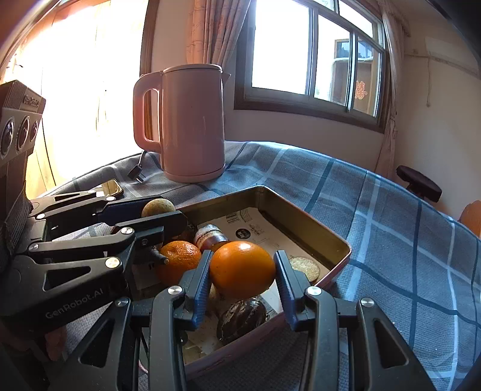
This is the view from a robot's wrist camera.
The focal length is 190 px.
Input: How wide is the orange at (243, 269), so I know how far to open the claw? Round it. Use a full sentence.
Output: A grasp on the orange at (243, 269) requires a jaw opening of about 4 cm.
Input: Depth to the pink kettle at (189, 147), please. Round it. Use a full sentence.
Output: The pink kettle at (189, 147) lies at roughly 32 cm from the camera.
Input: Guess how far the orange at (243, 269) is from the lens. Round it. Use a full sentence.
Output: The orange at (243, 269) sits 9 cm from the camera.
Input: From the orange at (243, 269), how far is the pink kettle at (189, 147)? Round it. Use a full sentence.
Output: The actual distance between the orange at (243, 269) and the pink kettle at (189, 147) is close to 29 cm.
